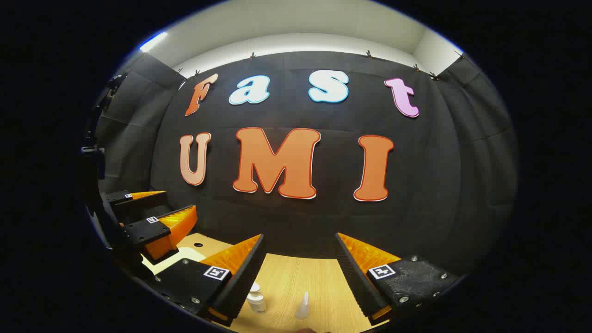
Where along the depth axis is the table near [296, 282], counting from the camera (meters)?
0.430 meters
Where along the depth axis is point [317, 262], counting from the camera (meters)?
0.594 meters
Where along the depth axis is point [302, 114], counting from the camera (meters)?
0.589 meters
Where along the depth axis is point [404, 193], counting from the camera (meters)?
0.530 meters
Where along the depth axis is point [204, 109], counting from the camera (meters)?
0.663 meters
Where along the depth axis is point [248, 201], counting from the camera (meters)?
0.610 meters
